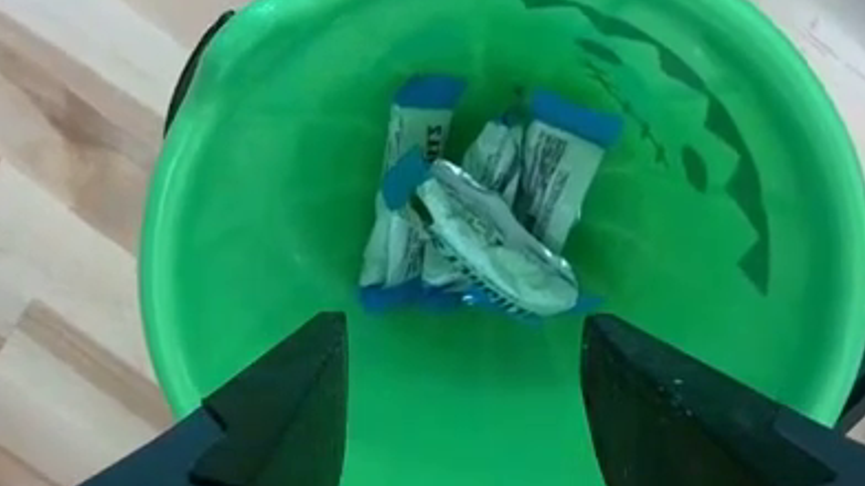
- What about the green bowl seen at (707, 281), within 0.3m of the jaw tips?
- yes
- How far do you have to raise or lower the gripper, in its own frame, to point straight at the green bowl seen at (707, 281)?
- 0.033m down
